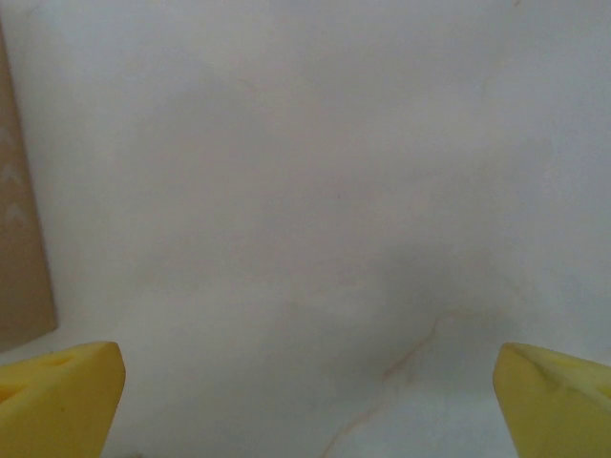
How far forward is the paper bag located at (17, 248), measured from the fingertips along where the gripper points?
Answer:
3.2 in
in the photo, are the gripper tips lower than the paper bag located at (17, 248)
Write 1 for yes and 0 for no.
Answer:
1
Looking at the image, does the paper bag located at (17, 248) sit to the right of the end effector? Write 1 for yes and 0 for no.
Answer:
0
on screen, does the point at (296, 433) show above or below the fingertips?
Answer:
below
